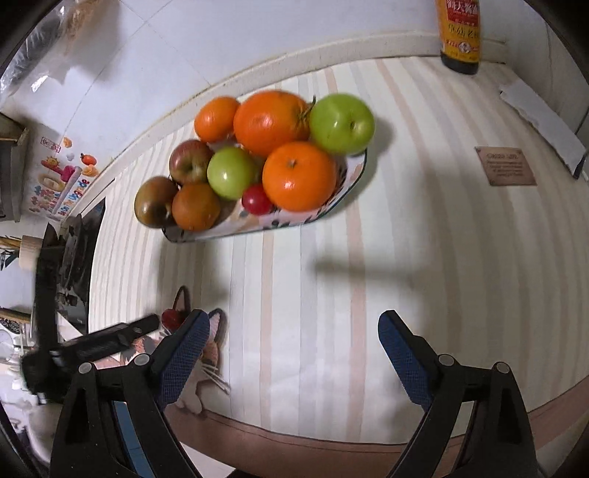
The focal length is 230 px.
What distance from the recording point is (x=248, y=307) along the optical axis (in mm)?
212

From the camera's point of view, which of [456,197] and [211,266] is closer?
[456,197]

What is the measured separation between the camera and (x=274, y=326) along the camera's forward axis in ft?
0.647

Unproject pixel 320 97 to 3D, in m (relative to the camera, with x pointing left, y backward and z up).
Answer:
(-0.036, -0.251, 0.203)

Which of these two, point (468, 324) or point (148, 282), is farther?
point (148, 282)

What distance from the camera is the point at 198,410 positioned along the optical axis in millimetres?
203

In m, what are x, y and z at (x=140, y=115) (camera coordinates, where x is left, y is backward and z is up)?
(0.314, -0.326, 0.276)

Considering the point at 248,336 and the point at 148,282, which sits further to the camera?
the point at 148,282

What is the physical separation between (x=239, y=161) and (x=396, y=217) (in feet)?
0.496

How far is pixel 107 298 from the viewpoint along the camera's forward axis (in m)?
0.341

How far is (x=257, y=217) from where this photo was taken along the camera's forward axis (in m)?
0.220

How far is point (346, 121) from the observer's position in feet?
0.467

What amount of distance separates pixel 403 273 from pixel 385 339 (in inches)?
3.32

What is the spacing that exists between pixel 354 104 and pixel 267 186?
0.094 metres

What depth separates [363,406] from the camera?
0.487 feet

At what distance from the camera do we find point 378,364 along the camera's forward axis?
0.155 m

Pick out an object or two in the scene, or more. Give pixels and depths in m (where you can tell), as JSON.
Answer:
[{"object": "soy sauce bottle", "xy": [459, 32]}, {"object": "patterned fruit dish", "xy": [323, 211], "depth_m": 0.178}, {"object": "brown plaque", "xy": [510, 171]}, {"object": "phone", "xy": [544, 113]}]

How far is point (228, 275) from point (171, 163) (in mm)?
147
